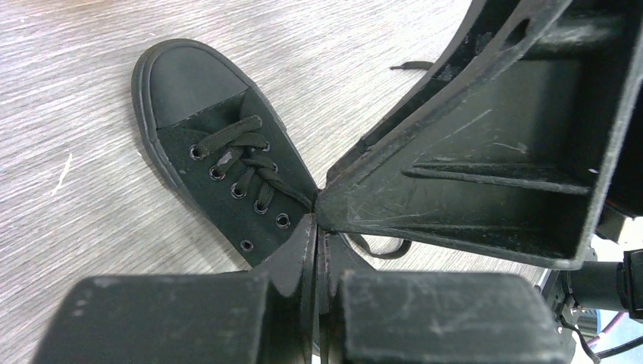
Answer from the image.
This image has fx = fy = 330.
**Question:** Of pixel (x=406, y=53) and pixel (x=173, y=28), which lies nearer to the camera?
**Answer:** pixel (x=173, y=28)

**Question:** Of pixel (x=346, y=29) and pixel (x=469, y=31), which lies nearer to the camera?
**Answer:** pixel (x=469, y=31)

**Question:** How far from the camera would you say pixel (x=117, y=98) is?
**Answer:** 212 mm

**Question:** Let me know whether pixel (x=214, y=151) is farther from the camera than 300 mm. (yes/no)
**Answer:** no

**Question:** What's the camera's distance to pixel (x=105, y=234)?
**Answer:** 196 mm

**Question:** Not the pixel distance, the real one: how far is pixel (x=105, y=234) from pixel (x=406, y=53)?
**Answer:** 341 mm

**Question:** Pixel (x=346, y=29) is how far from pixel (x=173, y=28)?
**Answer:** 168 mm

